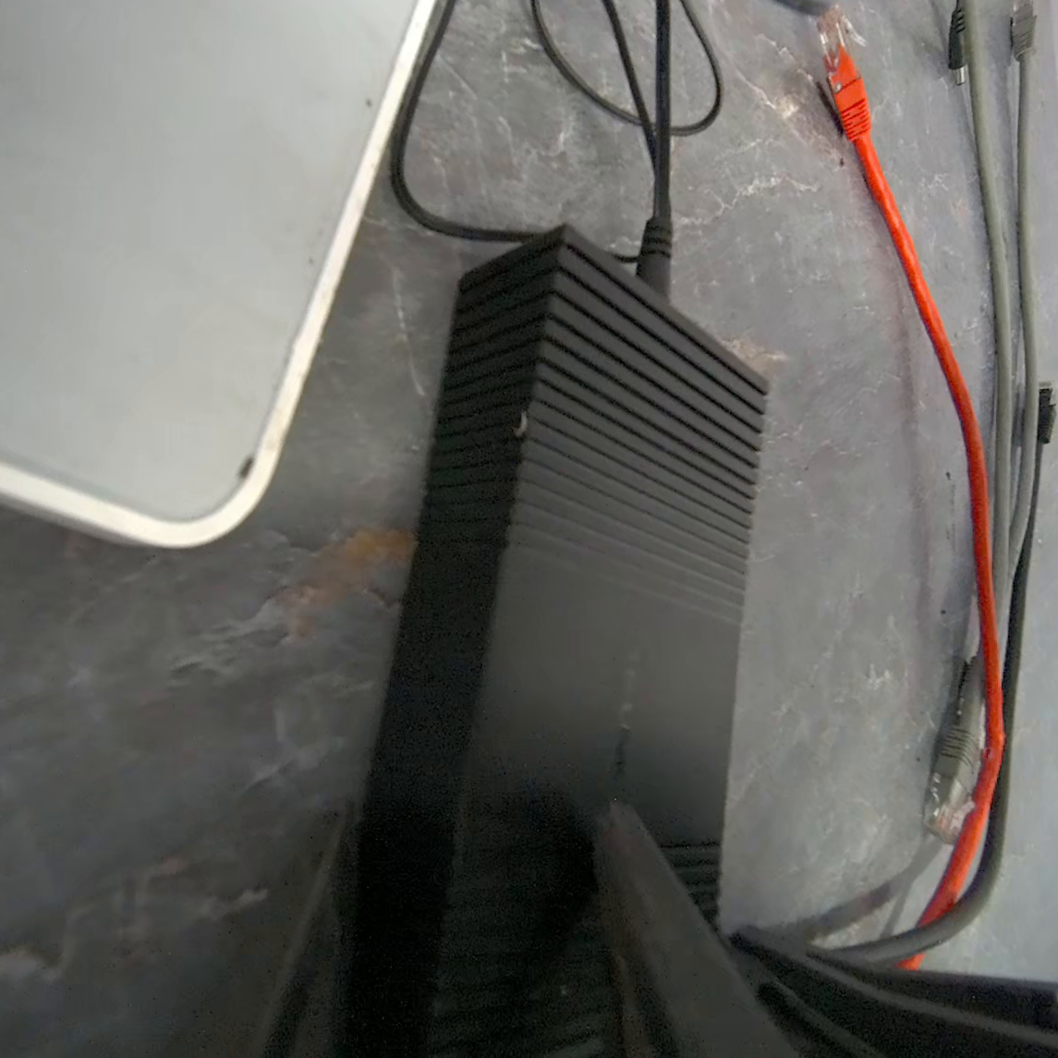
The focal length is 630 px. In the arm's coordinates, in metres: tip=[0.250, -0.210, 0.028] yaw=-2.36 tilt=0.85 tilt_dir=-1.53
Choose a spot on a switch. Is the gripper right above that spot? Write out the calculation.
Switch: pixel (600, 486)
Where the gripper would land: (454, 856)
Error right in the image ≈ 0.024 m
Error up in the image ≈ 0.054 m
Image right, in the arm's axes = (cos(yaw), sin(yaw)) = (cos(-2.36), sin(-2.36)) = (-0.710, -0.704)
Image up, in the arm's axes = (-sin(yaw), cos(yaw)) = (0.704, -0.710)
Move = error right * image right + error up * image up = 0.024 * (-0.710, -0.704) + 0.054 * (0.704, -0.710) = (0.021, -0.055) m
New position = tip + move = (0.250, -0.210) + (0.021, -0.055) = (0.271, -0.265) m
Length of the move = sqrt(0.021^2 + (-0.055)^2) = 0.059 m
Lined up (within 0.02 m)? 0.059 >= 0.02, so no
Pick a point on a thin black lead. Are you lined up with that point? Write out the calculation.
Thin black lead: pixel (655, 141)
Where the gripper would land: (454, 856)
Error right in the image ≈ 0.072 m
Error up in the image ≈ 0.145 m
Image right, in the arm's axes = (cos(yaw), sin(yaw)) = (cos(-2.36), sin(-2.36)) = (-0.710, -0.704)
Image up, in the arm's axes = (-sin(yaw), cos(yaw)) = (0.704, -0.710)
Move = error right * image right + error up * image up = 0.072 * (-0.710, -0.704) + 0.145 * (0.704, -0.710) = (0.051, -0.154) m
New position = tip + move = (0.250, -0.210) + (0.051, -0.154) = (0.301, -0.364) m
Length of the move = sqrt(0.051^2 + (-0.154)^2) = 0.162 m
Lined up (within 0.02 m)? 0.162 >= 0.02, so no
